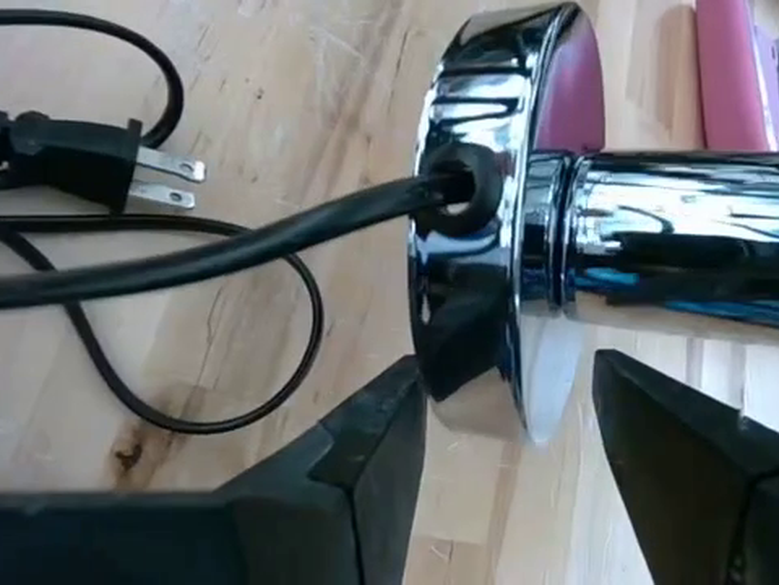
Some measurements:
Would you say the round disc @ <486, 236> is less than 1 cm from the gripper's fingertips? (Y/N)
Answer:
N
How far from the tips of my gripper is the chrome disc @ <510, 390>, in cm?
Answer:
1.3 cm
